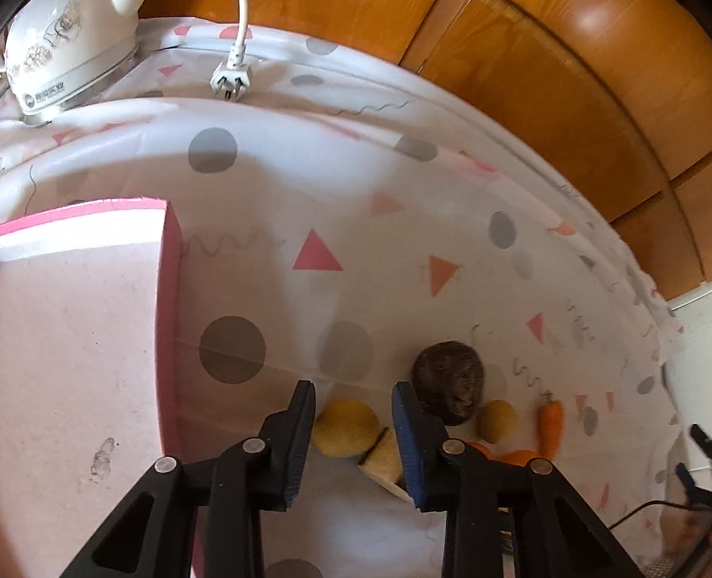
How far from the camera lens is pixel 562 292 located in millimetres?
239

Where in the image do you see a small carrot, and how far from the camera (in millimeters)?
(549, 421), 163 millimeters

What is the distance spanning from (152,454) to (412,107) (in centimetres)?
31.2

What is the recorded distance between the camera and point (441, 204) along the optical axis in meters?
0.204

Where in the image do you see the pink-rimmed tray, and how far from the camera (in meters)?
(170,284), 0.107 meters

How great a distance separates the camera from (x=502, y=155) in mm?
257

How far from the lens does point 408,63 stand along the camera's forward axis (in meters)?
0.241

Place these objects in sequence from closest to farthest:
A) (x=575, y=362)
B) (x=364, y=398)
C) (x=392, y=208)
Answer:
(x=364, y=398), (x=392, y=208), (x=575, y=362)

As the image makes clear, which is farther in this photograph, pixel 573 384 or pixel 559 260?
pixel 559 260

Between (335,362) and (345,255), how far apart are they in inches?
2.30

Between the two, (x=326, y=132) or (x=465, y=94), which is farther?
(x=465, y=94)

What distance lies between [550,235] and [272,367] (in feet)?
0.854

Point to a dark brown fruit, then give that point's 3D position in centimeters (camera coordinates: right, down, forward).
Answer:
[448, 382], at (4.5, 4.5, 13.4)

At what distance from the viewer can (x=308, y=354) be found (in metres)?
0.134

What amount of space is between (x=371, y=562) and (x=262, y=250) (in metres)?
0.170

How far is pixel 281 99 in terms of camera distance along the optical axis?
19.9 cm

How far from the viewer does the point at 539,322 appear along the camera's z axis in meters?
0.211

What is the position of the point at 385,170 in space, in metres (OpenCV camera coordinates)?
(0.020, -0.079, 0.186)

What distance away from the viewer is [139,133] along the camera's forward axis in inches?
4.95

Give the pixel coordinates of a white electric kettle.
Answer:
[60,57]

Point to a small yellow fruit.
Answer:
[498,420]

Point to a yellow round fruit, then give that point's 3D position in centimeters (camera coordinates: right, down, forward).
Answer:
(346, 428), at (-0.4, 5.6, 11.0)

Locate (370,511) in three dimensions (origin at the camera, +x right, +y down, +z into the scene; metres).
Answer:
(0.008, 0.106, 0.113)
